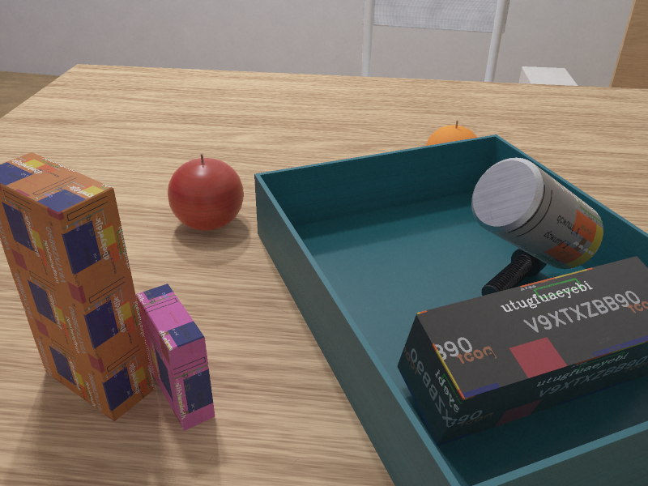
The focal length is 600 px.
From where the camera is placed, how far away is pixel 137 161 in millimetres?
817

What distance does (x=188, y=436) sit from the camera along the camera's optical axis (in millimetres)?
444

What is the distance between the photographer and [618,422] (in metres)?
0.456

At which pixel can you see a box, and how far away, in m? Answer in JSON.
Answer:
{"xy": [527, 348], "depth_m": 0.414}

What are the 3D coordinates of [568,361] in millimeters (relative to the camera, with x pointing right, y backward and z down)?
(166, -410, 81)

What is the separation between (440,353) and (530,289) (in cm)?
9.8

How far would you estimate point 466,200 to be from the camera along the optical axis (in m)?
0.734

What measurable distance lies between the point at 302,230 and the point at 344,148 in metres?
0.228

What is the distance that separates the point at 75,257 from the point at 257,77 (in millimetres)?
803

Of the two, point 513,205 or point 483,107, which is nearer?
point 513,205

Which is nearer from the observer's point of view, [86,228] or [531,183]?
[86,228]

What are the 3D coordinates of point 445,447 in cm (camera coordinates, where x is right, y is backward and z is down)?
(8.8, -43.5, 14.7)

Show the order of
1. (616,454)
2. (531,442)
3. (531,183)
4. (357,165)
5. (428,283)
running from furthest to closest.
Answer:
(357,165) > (428,283) > (531,183) > (531,442) > (616,454)

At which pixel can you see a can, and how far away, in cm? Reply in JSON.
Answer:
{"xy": [536, 214], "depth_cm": 47.9}

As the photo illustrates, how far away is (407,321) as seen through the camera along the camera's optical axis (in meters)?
0.548

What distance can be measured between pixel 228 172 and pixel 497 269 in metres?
0.301

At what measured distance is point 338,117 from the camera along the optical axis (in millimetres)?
954

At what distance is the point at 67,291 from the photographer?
39.4 centimetres

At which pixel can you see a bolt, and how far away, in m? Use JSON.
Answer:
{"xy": [514, 272], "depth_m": 0.572}

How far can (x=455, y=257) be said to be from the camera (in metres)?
0.634
